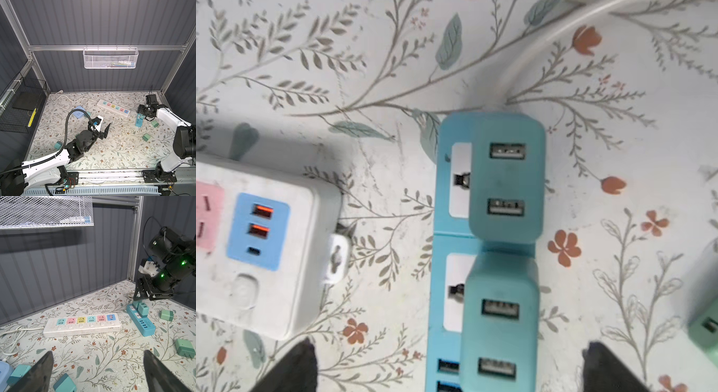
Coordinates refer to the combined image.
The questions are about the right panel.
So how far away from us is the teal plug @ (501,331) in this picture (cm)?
It's about 12.3 cm away.
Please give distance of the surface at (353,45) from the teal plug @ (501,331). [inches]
6.9 in
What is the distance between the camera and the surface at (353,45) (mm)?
Its depth is about 212 mm.
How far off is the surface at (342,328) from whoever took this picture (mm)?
Roughly 216 mm.
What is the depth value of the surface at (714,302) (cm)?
It's about 17.8 cm away.
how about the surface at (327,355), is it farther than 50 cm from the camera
No
